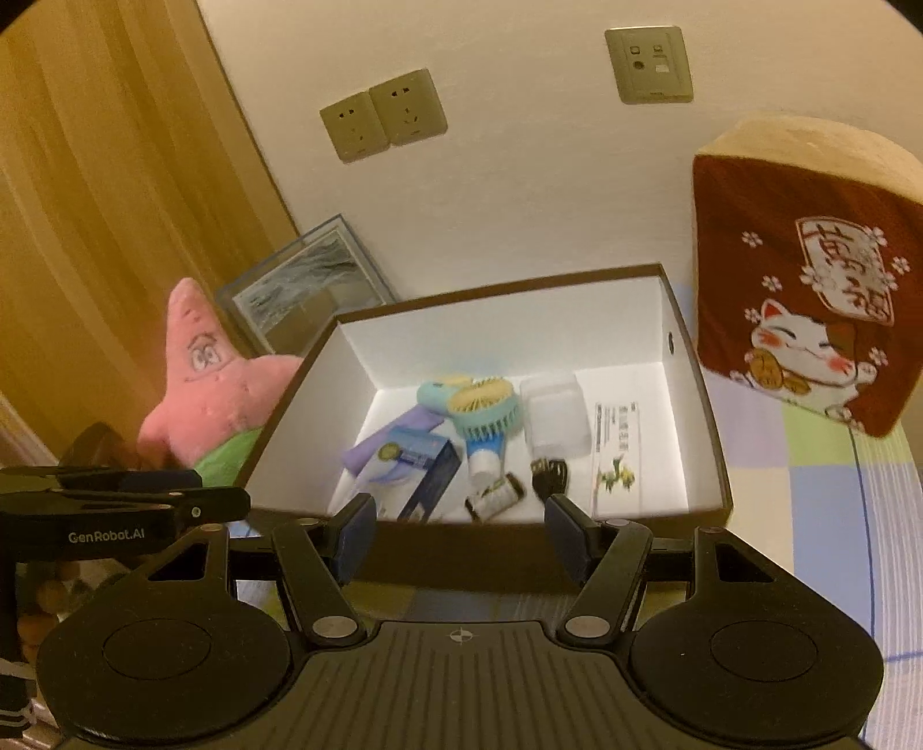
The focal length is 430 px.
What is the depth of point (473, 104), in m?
0.43
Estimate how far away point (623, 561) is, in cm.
7.6
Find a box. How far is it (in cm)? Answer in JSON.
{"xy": [613, 329], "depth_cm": 40.0}
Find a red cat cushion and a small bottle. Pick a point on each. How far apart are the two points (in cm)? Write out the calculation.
Red cat cushion: pixel (809, 212), depth: about 21.1 cm
Small bottle: pixel (505, 493), depth: about 34.9 cm
Difference across the image: about 30.0 cm
Depth difference = 34.9 - 21.1 = 13.8 cm
Total distance = sqrt(difference across the image^2 + depth difference^2) = sqrt(30.0^2 + 13.8^2) = 33.0 cm
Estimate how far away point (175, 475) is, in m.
0.22
